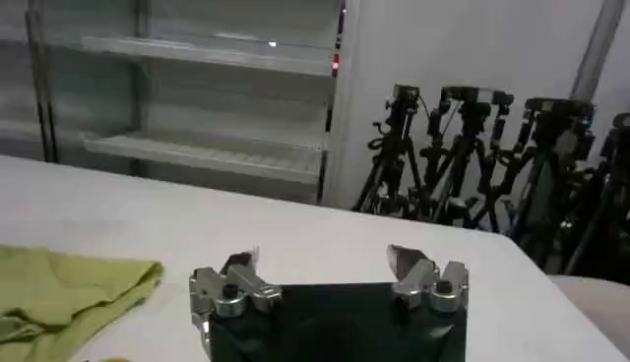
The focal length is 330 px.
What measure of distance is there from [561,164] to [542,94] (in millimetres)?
554

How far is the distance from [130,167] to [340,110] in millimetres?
1035

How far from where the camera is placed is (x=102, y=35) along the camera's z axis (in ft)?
4.124

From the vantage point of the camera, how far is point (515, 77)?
1.460m

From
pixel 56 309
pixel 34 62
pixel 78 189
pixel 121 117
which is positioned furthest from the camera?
pixel 121 117

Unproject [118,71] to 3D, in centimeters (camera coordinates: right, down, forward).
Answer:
(-84.9, -49.1, 136.8)

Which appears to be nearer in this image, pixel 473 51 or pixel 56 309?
pixel 56 309

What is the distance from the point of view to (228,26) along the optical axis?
1408mm

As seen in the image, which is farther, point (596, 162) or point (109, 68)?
point (596, 162)

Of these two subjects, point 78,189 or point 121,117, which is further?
point 121,117

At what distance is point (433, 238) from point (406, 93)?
0.601 meters

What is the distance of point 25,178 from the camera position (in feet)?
2.137

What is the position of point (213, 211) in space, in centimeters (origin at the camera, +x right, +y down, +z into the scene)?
(-19.8, 4.4, 61.0)

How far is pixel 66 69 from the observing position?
1.124m

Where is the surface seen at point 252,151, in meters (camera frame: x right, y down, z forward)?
(-0.272, -0.145, 1.337)

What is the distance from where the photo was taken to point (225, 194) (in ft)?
2.281

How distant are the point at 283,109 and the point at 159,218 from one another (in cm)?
98.5

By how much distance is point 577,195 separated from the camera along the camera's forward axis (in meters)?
1.145

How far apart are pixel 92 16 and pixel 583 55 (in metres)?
2.026

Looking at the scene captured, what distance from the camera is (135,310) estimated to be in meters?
0.346

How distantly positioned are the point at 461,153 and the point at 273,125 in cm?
79.7

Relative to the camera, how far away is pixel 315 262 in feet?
1.574

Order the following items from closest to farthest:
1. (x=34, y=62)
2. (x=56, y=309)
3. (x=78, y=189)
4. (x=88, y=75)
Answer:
(x=56, y=309)
(x=78, y=189)
(x=34, y=62)
(x=88, y=75)
